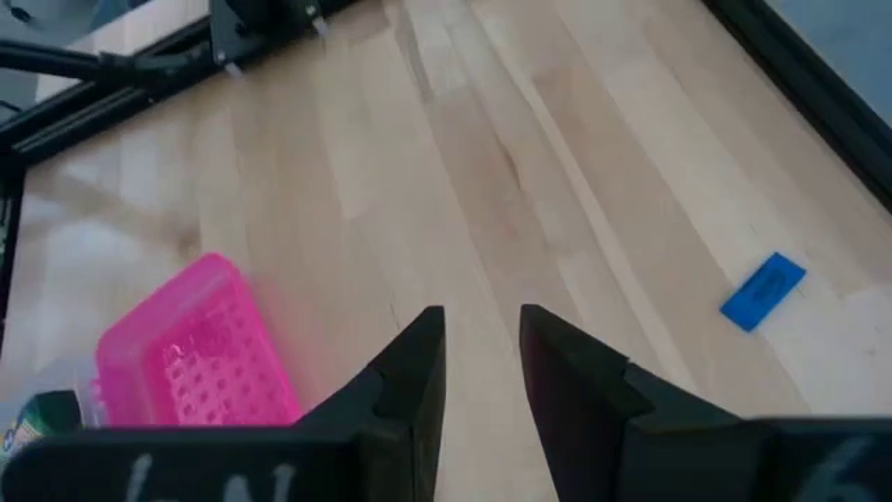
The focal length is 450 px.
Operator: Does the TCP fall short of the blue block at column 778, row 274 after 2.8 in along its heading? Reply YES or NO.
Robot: YES
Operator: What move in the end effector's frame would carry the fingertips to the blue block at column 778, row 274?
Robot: Right by 0.192 m, down by 0.052 m, forward by 0.151 m
